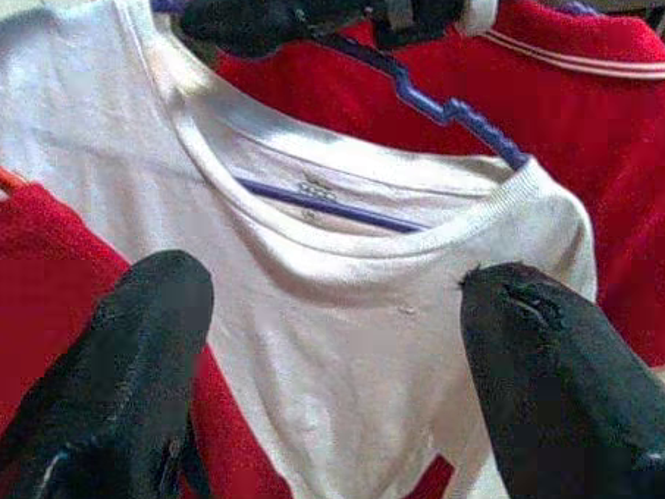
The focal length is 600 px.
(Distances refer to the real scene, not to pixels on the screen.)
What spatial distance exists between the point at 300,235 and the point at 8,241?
0.15m

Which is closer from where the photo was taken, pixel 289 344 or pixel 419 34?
pixel 419 34

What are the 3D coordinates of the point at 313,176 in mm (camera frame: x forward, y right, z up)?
(312, -10, 38)

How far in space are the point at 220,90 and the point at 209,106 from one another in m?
0.01

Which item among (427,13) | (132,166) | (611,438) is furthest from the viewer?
(132,166)

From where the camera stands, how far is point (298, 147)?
0.31m

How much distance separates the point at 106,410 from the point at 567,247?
0.924ft

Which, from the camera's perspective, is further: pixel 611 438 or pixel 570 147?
pixel 570 147

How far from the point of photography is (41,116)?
1.004 ft

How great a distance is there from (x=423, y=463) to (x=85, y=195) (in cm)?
28.4

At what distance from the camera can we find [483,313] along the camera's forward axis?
3.67 inches

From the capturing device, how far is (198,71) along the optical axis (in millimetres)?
302

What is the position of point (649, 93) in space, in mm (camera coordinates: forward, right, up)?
(370, 189, 94)

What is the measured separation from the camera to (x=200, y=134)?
307mm

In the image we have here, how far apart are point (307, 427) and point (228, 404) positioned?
0.654 feet

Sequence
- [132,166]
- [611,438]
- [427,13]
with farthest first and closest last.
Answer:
[132,166] > [427,13] > [611,438]

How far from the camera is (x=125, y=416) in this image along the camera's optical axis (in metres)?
0.06

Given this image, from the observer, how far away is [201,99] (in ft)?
1.00

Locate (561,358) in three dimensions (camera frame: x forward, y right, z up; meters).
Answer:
(0.072, 0.027, -0.013)

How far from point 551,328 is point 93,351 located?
56mm

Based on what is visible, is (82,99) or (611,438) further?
(82,99)

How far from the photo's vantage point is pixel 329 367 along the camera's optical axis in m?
0.37

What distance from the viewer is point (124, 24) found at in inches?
11.38
